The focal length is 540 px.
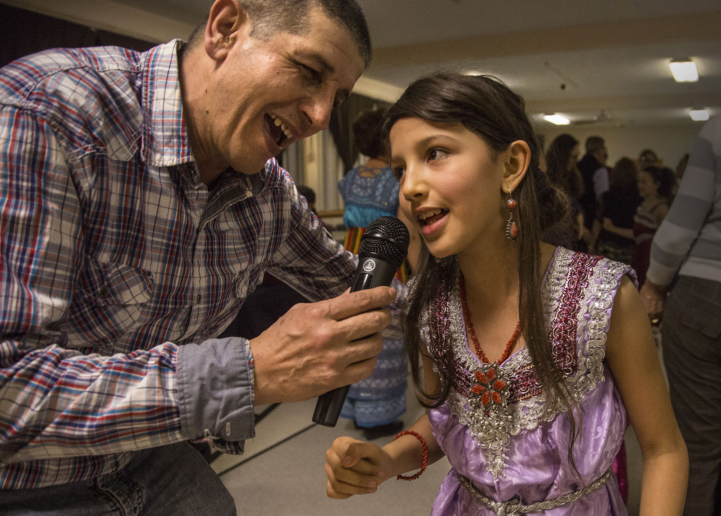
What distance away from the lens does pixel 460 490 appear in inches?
44.5

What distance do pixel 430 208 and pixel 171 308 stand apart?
51 cm

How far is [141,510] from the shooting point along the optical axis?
0.94 metres

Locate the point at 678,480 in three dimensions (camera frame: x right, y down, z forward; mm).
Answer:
(578, 404, 973)

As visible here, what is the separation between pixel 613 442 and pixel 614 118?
13.0m

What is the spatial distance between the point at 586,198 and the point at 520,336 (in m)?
4.48

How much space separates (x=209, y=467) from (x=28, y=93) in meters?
0.76

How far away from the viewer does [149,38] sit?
5324 millimetres

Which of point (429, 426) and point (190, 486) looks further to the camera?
point (429, 426)

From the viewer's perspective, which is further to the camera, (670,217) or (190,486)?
(670,217)

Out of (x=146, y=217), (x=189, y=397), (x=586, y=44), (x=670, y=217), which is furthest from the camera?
(x=586, y=44)

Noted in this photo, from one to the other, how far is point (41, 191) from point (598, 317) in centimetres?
92

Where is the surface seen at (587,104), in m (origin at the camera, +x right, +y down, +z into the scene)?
(4.63, -3.12, 10.90)

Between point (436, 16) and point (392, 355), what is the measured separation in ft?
13.6

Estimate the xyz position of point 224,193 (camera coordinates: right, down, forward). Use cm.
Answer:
(-27, -13, 105)

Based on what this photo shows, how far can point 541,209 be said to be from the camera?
1.14 m

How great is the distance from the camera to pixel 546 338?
3.23 ft

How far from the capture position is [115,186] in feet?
2.86

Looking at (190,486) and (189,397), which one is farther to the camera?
(190,486)

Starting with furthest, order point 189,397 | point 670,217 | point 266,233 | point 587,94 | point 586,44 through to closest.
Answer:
point 587,94
point 586,44
point 670,217
point 266,233
point 189,397

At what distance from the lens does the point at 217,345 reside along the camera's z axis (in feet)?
2.55

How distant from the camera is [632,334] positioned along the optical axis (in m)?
0.97

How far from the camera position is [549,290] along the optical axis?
1.03m
